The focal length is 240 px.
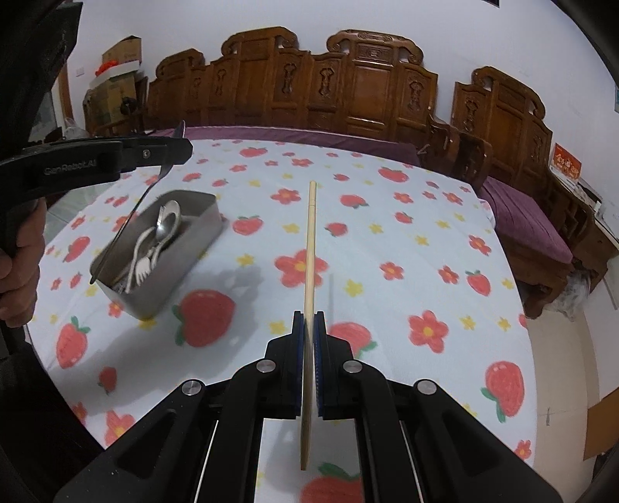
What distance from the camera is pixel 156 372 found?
0.654 feet

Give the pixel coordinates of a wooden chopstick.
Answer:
(311, 240)

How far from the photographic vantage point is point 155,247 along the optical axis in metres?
0.31

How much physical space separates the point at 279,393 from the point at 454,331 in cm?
26.6

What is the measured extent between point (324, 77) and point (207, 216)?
120.1 centimetres

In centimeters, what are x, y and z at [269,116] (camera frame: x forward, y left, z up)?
(121.4, 22.7, 85.7)

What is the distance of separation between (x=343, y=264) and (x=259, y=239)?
130 mm

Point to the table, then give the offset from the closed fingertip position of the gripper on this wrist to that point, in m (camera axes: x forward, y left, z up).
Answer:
[406, 247], offset (0.223, -0.152, 0.057)

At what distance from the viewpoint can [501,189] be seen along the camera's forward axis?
0.83 meters

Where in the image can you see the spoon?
(128, 220)

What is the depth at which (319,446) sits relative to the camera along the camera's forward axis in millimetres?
165

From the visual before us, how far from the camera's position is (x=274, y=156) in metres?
0.59

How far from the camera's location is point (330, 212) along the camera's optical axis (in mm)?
408

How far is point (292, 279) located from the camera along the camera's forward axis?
30.1 centimetres

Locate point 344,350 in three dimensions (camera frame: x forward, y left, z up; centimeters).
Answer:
(9.2, -1.5, -3.7)

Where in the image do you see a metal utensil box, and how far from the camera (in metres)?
(193, 247), 0.302 metres

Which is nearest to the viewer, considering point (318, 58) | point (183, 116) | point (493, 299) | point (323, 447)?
point (323, 447)

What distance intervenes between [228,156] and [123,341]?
21.24 inches

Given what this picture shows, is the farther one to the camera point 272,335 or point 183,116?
point 183,116

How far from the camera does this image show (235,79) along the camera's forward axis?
3.728ft

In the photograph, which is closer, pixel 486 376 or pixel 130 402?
pixel 130 402
